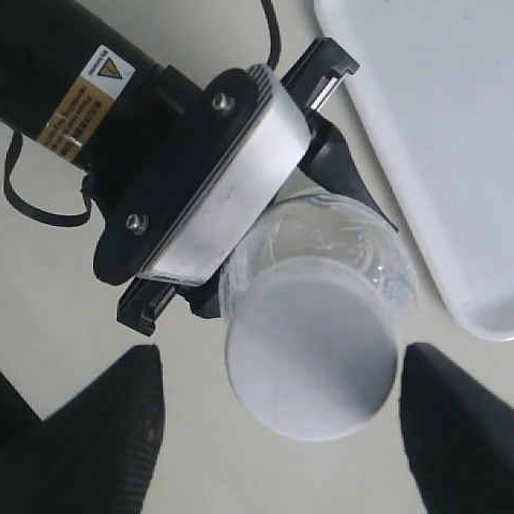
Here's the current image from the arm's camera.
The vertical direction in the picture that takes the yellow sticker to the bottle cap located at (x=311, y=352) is down.
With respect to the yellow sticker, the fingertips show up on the right side of the frame.
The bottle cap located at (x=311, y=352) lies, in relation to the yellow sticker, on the right side of it in the image.
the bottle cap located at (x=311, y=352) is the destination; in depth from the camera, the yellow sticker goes closer
